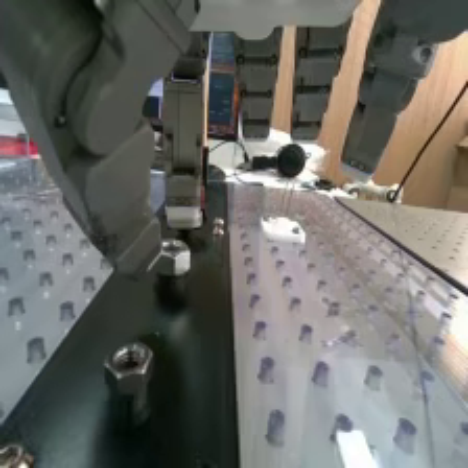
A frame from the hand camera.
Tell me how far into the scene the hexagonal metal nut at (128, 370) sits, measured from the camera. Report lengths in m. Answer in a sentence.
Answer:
The hexagonal metal nut at (128, 370) has a depth from the camera of 0.082 metres.
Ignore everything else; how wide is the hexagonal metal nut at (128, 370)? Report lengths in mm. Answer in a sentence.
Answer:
Side to side, the width of the hexagonal metal nut at (128, 370) is about 13 millimetres.
